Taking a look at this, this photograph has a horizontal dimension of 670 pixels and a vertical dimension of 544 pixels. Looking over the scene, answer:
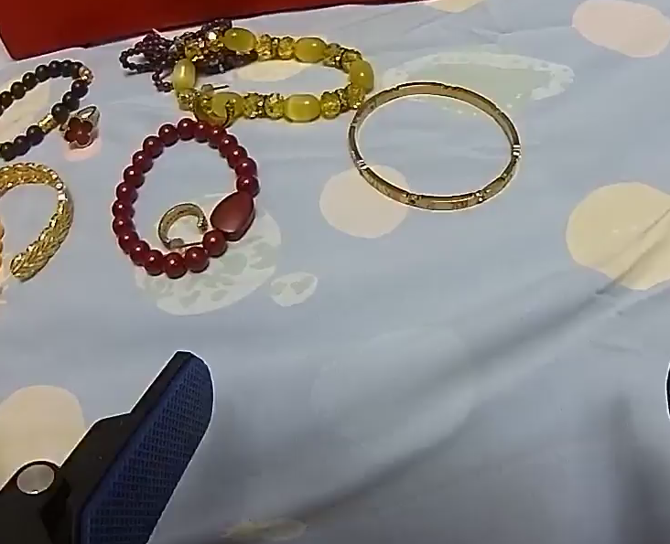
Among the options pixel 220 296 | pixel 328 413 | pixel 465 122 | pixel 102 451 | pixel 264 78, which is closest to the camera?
pixel 102 451

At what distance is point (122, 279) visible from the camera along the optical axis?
0.182 meters

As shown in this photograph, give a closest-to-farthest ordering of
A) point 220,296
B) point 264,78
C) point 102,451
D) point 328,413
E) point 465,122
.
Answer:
point 102,451 → point 328,413 → point 220,296 → point 465,122 → point 264,78

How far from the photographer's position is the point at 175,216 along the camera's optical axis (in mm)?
191

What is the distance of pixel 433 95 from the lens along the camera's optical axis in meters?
0.202

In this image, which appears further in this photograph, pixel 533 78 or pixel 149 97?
pixel 149 97

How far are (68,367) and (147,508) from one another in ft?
0.307

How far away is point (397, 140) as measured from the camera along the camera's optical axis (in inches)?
7.62

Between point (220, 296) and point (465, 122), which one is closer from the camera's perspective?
point (220, 296)

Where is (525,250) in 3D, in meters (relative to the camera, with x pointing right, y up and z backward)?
(0.057, 0.006, -0.162)

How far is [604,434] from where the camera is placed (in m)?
0.130

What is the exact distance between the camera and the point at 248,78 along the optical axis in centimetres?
22.3

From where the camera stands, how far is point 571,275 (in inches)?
6.10

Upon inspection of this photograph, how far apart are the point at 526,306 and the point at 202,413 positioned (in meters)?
0.091

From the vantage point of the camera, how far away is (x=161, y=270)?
17.9cm

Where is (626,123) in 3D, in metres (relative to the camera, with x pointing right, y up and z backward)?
(0.105, 0.053, -0.181)

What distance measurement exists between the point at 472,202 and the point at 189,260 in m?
0.092

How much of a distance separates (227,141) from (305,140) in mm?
29

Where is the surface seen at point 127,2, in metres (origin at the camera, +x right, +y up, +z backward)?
(-0.105, 0.124, -0.238)

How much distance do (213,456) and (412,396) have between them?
0.184ft

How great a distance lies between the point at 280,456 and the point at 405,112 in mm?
127

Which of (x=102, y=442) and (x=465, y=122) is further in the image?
(x=465, y=122)

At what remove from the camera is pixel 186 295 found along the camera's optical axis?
17.4 cm
